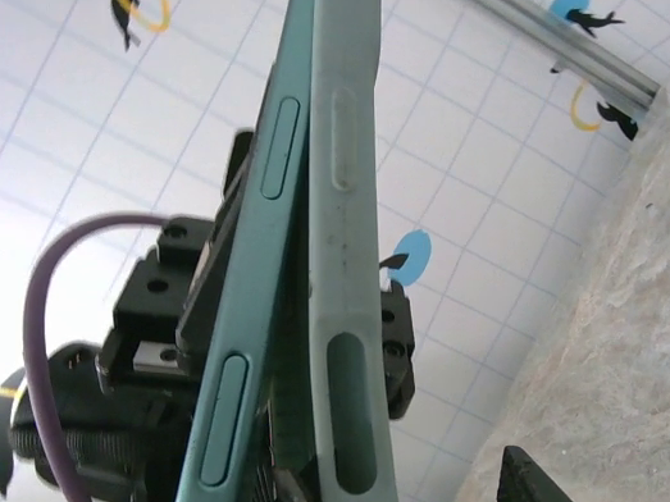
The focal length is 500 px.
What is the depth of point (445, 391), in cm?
71.5
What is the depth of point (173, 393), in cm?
15.9
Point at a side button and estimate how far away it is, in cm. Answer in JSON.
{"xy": [235, 368], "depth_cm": 7.7}
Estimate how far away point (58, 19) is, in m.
0.614
